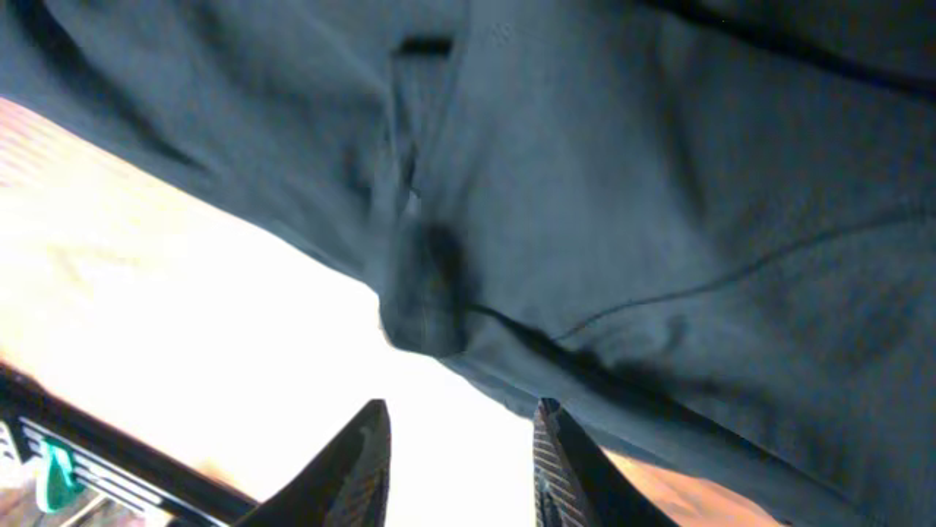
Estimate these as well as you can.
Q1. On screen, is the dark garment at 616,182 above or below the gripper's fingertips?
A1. Above.

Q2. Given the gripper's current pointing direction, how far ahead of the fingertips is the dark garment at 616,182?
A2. 2.4 in.

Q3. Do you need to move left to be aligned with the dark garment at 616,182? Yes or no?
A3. No.

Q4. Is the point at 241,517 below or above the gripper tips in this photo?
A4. Below.

